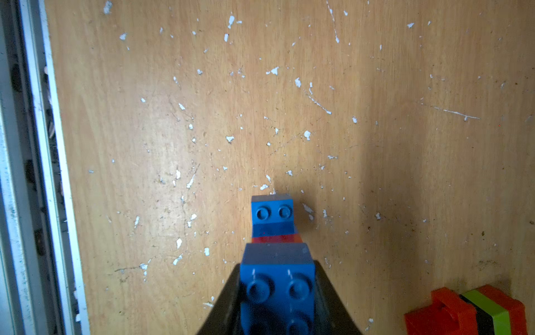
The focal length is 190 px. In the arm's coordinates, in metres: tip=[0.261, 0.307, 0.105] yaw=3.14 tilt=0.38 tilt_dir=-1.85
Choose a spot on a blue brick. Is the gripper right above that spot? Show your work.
Blue brick: pixel (272, 208)
Going straight down, the gripper lands at: (272, 273)
Offset right in the picture ~ 0.004 m
Offset up in the picture ~ 0.018 m
Picture right, in the arm's axes = (cos(yaw), sin(yaw)) = (cos(3.14), sin(3.14)) = (-1.000, 0.002)
Picture up, in the arm's axes = (-sin(yaw), cos(yaw)) = (-0.002, -1.000)
Move = offset right * picture right + offset up * picture up = 0.004 * (-1.000, 0.002) + 0.018 * (-0.002, -1.000) = (-0.004, -0.018) m
New position = tip + move = (0.261, 0.307) + (-0.004, -0.018) = (0.257, 0.289) m
Distance to move = sqrt((-0.004)**2 + (-0.018)**2) = 0.018 m
Lined up (within 0.02 m)? 0.018 < 0.02, so yes
